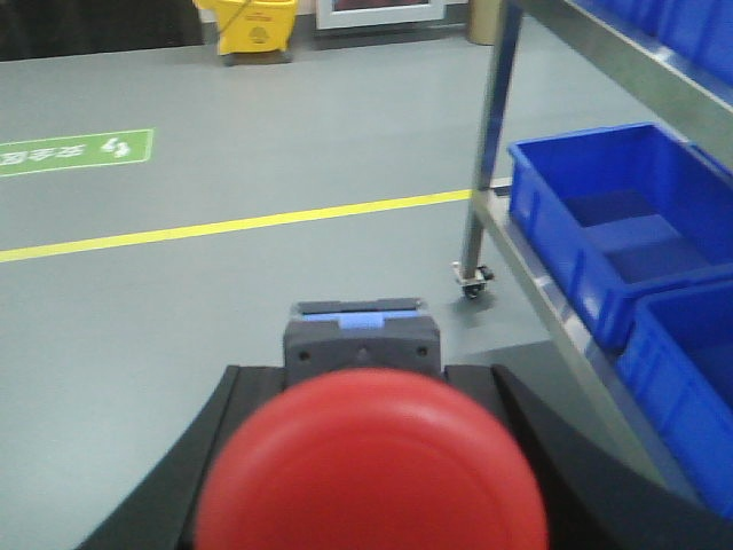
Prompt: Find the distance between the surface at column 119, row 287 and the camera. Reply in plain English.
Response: Measured from the camera, the surface at column 119, row 287 is 1.68 m away.

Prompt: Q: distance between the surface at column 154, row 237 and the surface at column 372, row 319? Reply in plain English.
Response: Going straight from the surface at column 154, row 237 to the surface at column 372, row 319 covers 1.87 m.

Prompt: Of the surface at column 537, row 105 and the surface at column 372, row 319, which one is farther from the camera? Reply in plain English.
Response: Measured from the camera, the farther of the surface at column 372, row 319 and the surface at column 537, row 105 is the surface at column 537, row 105.

